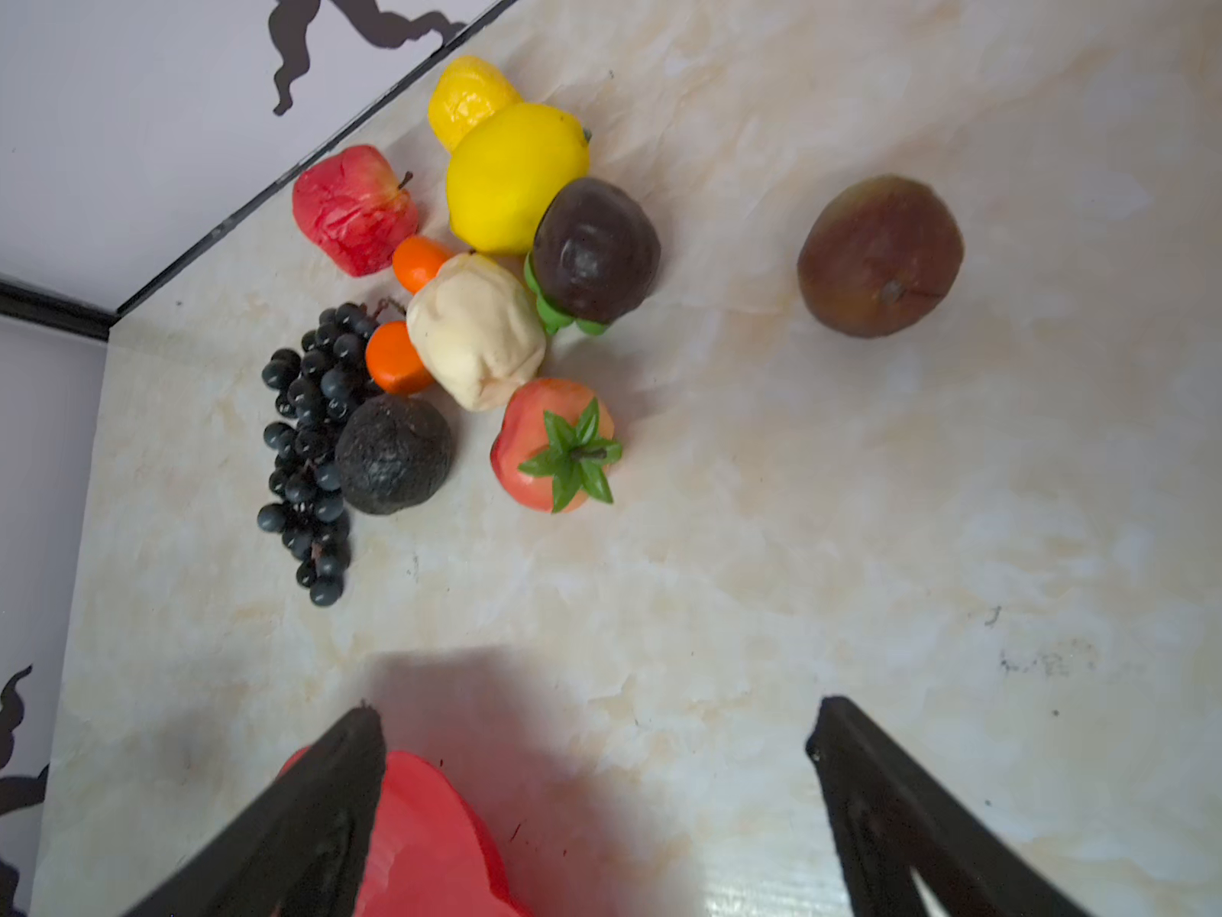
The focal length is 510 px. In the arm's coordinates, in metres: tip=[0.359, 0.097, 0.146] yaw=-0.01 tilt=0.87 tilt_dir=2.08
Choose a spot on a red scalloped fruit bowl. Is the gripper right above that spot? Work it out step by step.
Red scalloped fruit bowl: at (431, 870)
Spot straight below the gripper: (770, 657)
Error right in the image ≈ -0.184 m
Error up in the image ≈ -0.110 m
Image right, in the arm's axes = (cos(yaw), sin(yaw)) = (cos(-0.01), sin(-0.01)) = (1.000, -0.010)
Image up, in the arm's axes = (-sin(yaw), cos(yaw)) = (0.010, 1.000)
Move = error right * image right + error up * image up = -0.184 * (1.000, -0.010) + (-0.110) * (0.010, 1.000) = (-0.185, -0.108) m
Goal = tip + move = (0.359, 0.097) + (-0.185, -0.108) = (0.174, -0.011) m
Distance to move = sqrt((-0.185)^2 + (-0.108)^2) = 0.214 m
Lined up (within 0.02 m)? 0.214 >= 0.02, so no
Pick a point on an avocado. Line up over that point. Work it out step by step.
Avocado: at (396, 444)
Spot straight below the gripper: (770, 657)
Error right in the image ≈ -0.172 m
Error up in the image ≈ 0.092 m
Image right, in the arm's axes = (cos(yaw), sin(yaw)) = (cos(-0.01), sin(-0.01)) = (1.000, -0.010)
Image up, in the arm's axes = (-sin(yaw), cos(yaw)) = (0.010, 1.000)
Move = error right * image right + error up * image up = -0.172 * (1.000, -0.010) + 0.092 * (0.010, 1.000) = (-0.171, 0.094) m
Goal = tip + move = (0.359, 0.097) + (-0.171, 0.094) = (0.188, 0.191) m
Distance to move = sqrt((-0.171)^2 + 0.094^2) = 0.195 m
Lined up before the move (within 0.02 m)? 0.195 >= 0.02, so no
